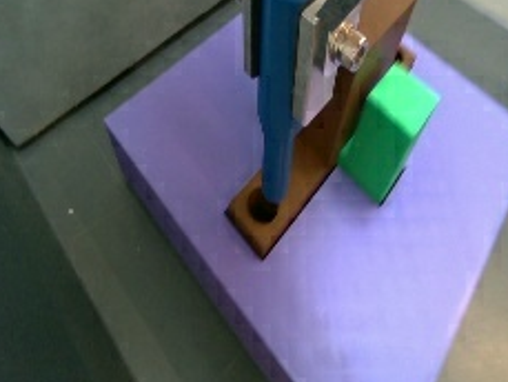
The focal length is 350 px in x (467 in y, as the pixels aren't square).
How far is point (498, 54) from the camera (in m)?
0.389
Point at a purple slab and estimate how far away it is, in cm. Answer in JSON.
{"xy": [353, 316], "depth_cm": 19.2}
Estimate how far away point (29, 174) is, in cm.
27.8
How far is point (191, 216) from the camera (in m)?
0.213
